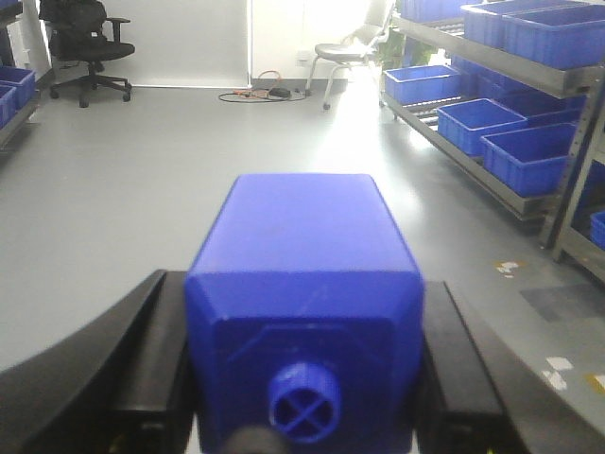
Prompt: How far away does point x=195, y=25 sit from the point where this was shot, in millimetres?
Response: Approx. 3810 millimetres

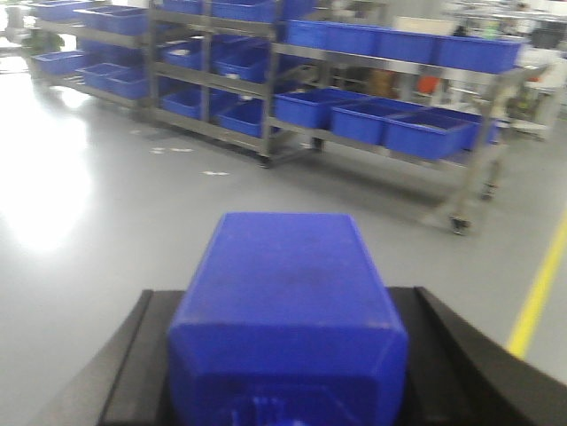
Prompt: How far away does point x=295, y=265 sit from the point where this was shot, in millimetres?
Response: Approx. 95 millimetres

